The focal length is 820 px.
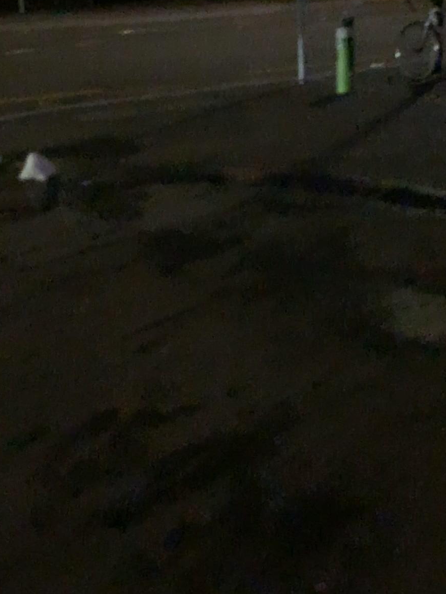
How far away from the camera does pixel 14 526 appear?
7.36 ft

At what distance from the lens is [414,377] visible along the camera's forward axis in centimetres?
292

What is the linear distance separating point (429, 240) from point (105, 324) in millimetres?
1825

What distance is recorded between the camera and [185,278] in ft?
12.6

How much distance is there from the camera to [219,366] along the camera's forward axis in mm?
3042

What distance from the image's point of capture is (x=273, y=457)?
2506mm

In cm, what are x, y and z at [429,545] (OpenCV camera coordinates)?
(53, 63, 212)

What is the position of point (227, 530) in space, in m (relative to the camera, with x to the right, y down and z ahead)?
(0.01, 0.61, 2.21)

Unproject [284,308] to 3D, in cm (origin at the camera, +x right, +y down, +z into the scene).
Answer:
(26, 5, 348)

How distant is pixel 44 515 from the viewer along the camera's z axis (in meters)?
2.29

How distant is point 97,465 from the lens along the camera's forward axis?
2.49 metres

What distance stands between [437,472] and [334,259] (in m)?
1.74

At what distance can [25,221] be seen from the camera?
4.64 metres

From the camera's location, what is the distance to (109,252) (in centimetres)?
418
